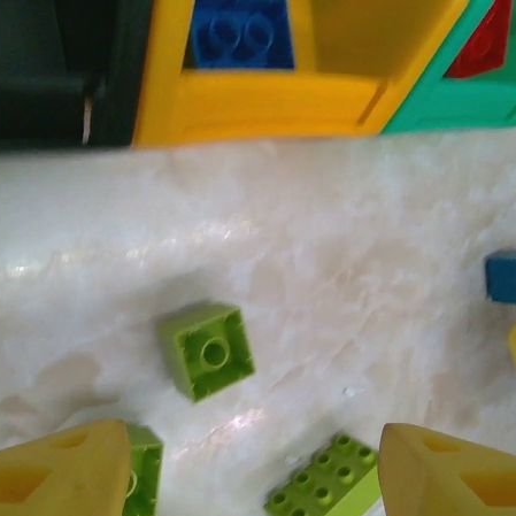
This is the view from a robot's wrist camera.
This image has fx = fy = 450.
The left/right gap between the gripper fingers and the upturned lime square brick at pixel (209, 348) measures 0.8 inches left.
The along-axis distance from the fingertips to the upturned lime square brick at pixel (209, 348) works out to 3.7 inches.
